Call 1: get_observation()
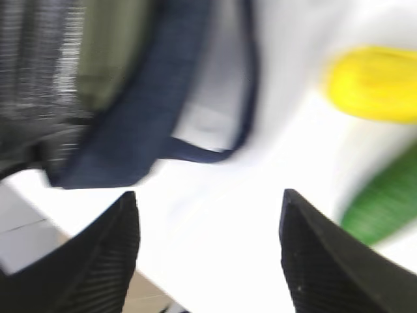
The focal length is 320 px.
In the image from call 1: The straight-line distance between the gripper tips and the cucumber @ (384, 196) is 154 millimetres.
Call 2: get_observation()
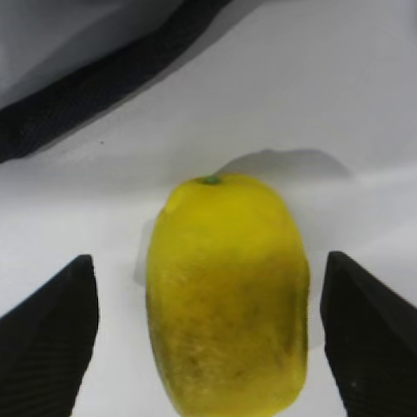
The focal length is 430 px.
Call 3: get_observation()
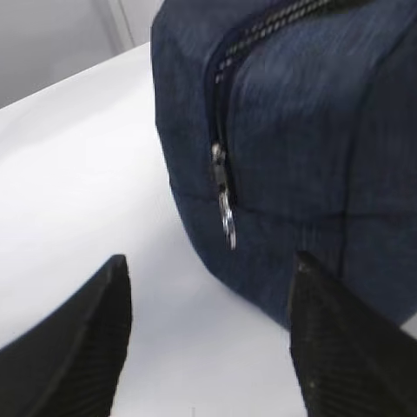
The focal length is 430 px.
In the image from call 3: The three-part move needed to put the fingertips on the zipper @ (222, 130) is 8 millimetres right, 22 millimetres up and 75 millimetres forward.
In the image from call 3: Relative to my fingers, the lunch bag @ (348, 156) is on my right.
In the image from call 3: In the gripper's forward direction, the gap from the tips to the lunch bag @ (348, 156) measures 42 millimetres.
